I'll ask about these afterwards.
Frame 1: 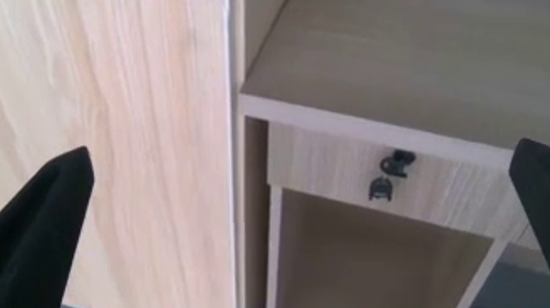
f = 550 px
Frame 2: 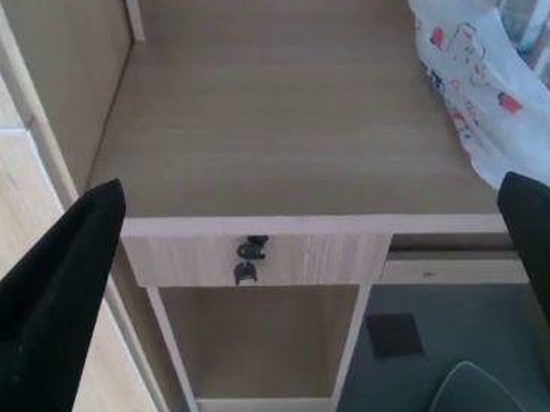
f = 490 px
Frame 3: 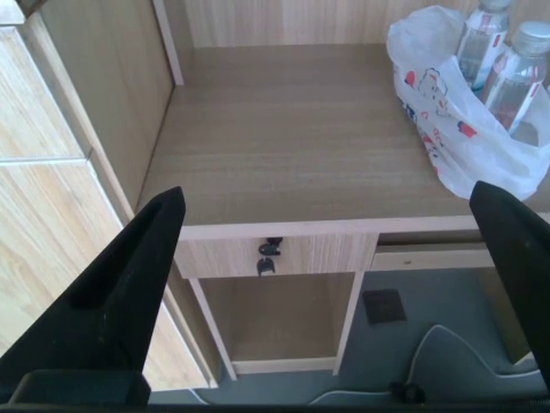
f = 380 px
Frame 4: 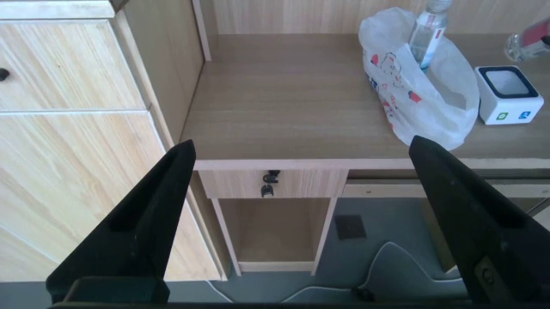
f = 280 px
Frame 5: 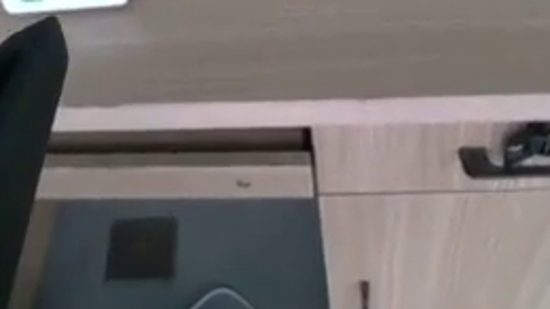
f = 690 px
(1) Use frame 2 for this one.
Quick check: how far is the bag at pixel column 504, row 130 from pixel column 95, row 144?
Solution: 407 millimeters
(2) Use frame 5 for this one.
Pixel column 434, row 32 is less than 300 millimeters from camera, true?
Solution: no
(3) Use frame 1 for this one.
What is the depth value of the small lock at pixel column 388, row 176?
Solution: 576 millimeters
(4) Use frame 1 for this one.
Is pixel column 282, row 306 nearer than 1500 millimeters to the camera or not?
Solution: yes
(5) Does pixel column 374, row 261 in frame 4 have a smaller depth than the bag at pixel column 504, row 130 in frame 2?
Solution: no
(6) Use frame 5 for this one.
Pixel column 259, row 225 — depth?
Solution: 1099 millimeters
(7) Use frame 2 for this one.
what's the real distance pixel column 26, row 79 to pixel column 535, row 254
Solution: 374 millimeters
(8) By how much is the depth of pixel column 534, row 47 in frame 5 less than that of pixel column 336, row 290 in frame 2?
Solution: 344 millimeters
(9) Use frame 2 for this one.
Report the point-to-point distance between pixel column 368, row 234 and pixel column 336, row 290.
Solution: 312 millimeters
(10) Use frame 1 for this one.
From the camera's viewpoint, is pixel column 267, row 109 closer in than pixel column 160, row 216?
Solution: yes
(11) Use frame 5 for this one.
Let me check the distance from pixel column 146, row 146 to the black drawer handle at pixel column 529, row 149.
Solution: 285 millimeters
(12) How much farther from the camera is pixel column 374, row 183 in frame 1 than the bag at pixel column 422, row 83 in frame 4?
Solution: 124 millimeters
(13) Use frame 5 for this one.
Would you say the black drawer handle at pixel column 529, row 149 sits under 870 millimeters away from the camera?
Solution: yes
